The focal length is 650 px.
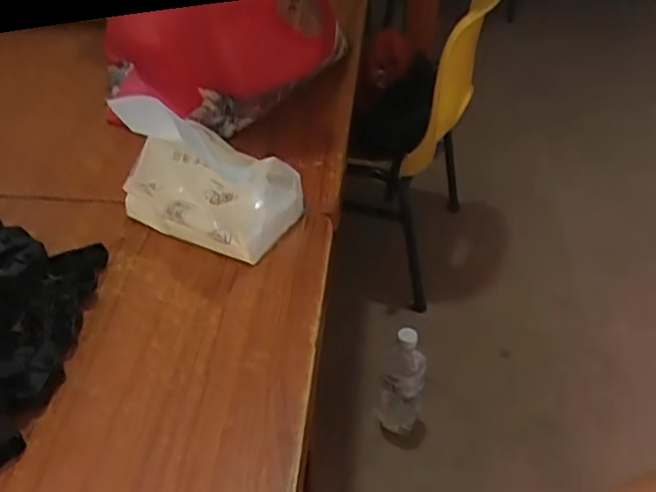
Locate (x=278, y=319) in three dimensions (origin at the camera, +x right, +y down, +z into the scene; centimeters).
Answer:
(-3.7, 5.5, 48.2)

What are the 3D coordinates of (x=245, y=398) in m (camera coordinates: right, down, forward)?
(-0.053, 0.099, 0.420)

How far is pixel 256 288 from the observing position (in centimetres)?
50.7

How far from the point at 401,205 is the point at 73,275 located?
2.587ft

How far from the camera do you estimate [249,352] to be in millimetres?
457

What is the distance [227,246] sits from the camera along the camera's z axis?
20.06 inches

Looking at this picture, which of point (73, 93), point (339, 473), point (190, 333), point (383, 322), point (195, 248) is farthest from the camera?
point (383, 322)

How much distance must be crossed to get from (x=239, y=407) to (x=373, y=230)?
2.764 ft

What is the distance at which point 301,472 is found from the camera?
14.96 inches

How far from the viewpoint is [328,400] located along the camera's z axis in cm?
110.5

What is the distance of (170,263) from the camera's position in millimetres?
520

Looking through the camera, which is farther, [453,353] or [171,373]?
[453,353]

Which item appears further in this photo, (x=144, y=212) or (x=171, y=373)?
(x=144, y=212)

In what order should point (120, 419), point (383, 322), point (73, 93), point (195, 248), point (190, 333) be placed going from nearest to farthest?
1. point (120, 419)
2. point (190, 333)
3. point (195, 248)
4. point (73, 93)
5. point (383, 322)

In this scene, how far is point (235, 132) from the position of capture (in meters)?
0.670

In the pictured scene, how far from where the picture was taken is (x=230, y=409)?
41.3 cm

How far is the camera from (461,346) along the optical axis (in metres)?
1.388

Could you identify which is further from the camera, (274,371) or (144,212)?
(144,212)

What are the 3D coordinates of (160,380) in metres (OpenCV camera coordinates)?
(-0.111, 0.089, 0.429)

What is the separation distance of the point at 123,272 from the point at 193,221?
69 millimetres

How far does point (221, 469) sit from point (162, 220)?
0.228m

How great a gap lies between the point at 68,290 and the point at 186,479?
18.3 cm

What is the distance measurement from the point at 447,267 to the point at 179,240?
0.911 metres
